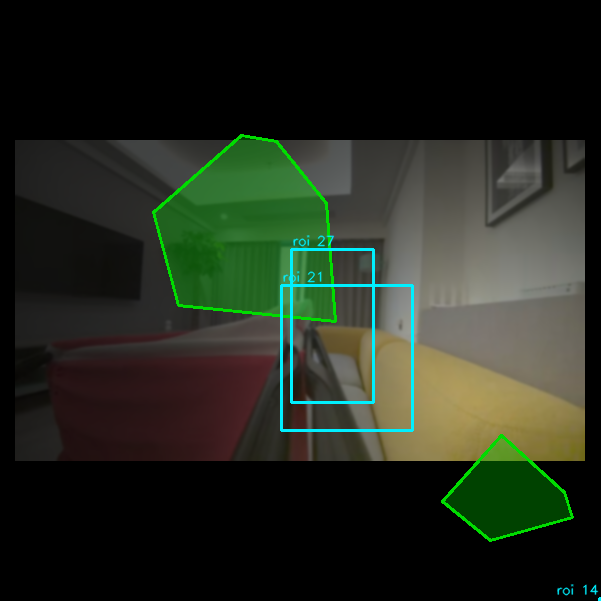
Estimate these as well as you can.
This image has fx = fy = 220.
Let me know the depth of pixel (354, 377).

1.66 meters

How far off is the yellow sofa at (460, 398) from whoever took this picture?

0.45 meters

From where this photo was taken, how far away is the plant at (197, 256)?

3.15 meters

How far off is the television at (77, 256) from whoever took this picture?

1.92 meters

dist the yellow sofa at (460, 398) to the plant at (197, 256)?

3.42 meters

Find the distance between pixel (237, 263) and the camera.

3.99 meters

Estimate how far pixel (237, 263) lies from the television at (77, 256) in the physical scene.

2.30 meters

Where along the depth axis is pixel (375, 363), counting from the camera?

1.38 meters

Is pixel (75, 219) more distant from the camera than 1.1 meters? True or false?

True

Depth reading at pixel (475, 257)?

1.35 meters

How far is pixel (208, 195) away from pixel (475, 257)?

3.13 meters

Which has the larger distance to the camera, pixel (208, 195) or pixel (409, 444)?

Pixel (208, 195)

